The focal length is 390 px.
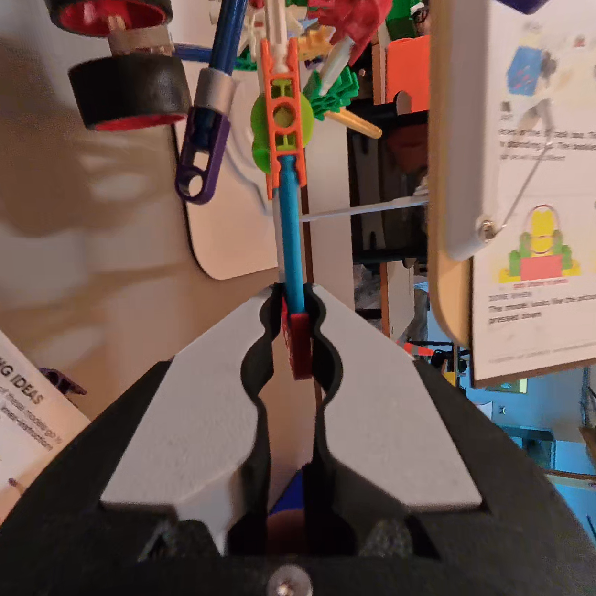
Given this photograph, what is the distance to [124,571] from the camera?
0.05m

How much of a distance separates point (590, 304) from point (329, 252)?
29.1 centimetres

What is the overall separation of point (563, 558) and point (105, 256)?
208 millimetres

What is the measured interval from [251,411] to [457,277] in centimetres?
18.7

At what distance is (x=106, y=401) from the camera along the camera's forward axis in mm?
196

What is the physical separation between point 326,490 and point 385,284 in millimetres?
1623

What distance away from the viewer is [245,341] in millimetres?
99

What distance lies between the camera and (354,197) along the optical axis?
142.8 centimetres

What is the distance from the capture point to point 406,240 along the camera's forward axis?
141.7 cm

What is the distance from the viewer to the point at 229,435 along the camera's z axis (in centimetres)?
7.3

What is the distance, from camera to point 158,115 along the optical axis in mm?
144

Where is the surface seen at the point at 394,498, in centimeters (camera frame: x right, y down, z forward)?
(1.6, 3.4, 6.2)

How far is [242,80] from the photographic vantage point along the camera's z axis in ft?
0.97

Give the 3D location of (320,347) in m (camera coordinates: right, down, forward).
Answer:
(0.006, 0.014, 0.103)

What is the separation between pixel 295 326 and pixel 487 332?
6.39 inches

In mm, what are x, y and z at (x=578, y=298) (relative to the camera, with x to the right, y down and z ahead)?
(187, 1, 259)

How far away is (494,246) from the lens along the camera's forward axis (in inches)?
9.18
